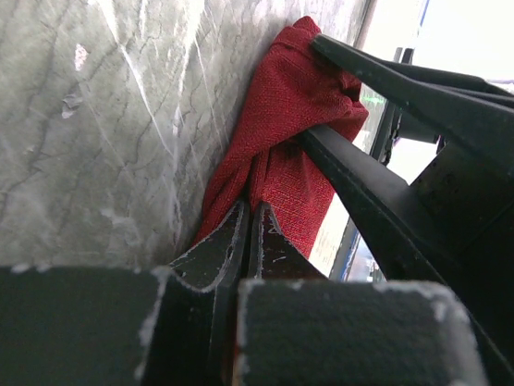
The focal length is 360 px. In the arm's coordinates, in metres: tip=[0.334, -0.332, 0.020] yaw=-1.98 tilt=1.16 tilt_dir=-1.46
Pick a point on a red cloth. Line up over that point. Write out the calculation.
Red cloth: pixel (299, 92)
Where the gripper would land: (254, 209)
Offset right in the picture ≈ 0.019 m
Offset up in the picture ≈ 0.046 m
Picture right, in the arm's axes = (cos(yaw), sin(yaw)) = (cos(-1.98), sin(-1.98)) = (-0.398, -0.917)
Picture up, in the arm's axes = (-sin(yaw), cos(yaw)) = (0.917, -0.398)
Move = offset right × picture right + offset up × picture up = 0.019 × (-0.398, -0.917) + 0.046 × (0.917, -0.398) = (0.035, -0.036) m
New position = tip + move = (0.334, -0.332) + (0.035, -0.036) = (0.369, -0.368) m
Distance to move = √(0.035² + (-0.036)²) = 0.050 m
Lined up before moving (within 0.02 m)? 0.050 ≥ 0.02, so no
